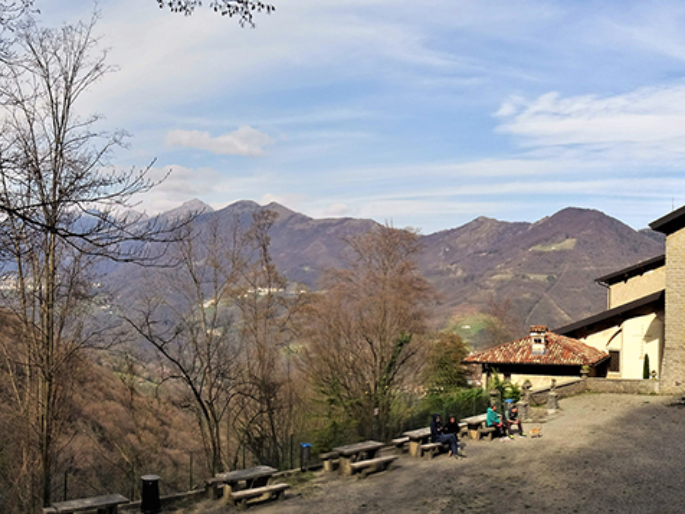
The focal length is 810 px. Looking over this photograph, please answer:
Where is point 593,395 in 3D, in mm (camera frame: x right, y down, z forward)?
(8544, 4705, 26929)

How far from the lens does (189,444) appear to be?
133 feet

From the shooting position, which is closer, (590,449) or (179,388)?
(590,449)

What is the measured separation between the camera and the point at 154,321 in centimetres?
2180

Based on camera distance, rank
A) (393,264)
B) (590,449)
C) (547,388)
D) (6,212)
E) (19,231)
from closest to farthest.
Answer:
(6,212) → (19,231) → (590,449) → (547,388) → (393,264)

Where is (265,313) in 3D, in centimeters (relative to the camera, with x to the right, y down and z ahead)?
(-296, 218, 3178)

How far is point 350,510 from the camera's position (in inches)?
549

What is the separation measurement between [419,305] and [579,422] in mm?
21497

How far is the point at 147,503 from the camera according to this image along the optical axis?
45.0 feet

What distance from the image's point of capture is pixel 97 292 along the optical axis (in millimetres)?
16748

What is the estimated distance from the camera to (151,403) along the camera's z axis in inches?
1572

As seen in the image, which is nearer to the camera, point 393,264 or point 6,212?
point 6,212

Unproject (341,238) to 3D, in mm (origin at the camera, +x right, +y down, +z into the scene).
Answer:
(-1, -960, 41824)

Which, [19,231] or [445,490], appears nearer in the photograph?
[19,231]

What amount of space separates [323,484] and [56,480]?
13671 millimetres

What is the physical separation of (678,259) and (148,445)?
23767mm

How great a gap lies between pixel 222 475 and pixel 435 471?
4.59 metres

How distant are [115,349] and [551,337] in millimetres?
15111

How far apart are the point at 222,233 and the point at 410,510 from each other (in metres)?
17.6

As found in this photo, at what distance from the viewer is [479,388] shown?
30875mm

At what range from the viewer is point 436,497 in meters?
14.7

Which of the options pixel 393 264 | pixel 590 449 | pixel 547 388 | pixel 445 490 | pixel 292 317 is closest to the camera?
pixel 445 490

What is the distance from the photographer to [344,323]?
122 ft
